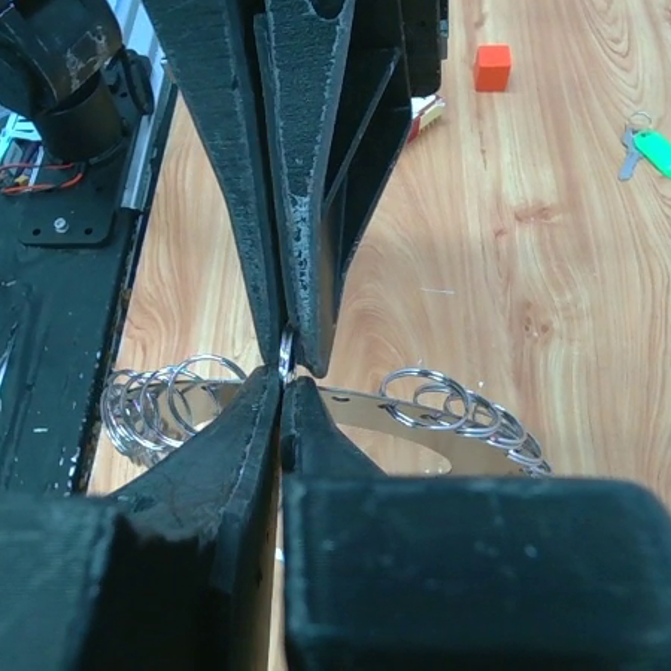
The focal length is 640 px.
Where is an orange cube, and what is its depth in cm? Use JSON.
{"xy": [492, 67], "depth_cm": 50.1}
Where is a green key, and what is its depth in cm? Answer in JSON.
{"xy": [661, 152], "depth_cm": 46.9}
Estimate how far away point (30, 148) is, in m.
0.523
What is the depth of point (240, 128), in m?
0.127
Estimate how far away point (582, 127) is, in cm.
49.3
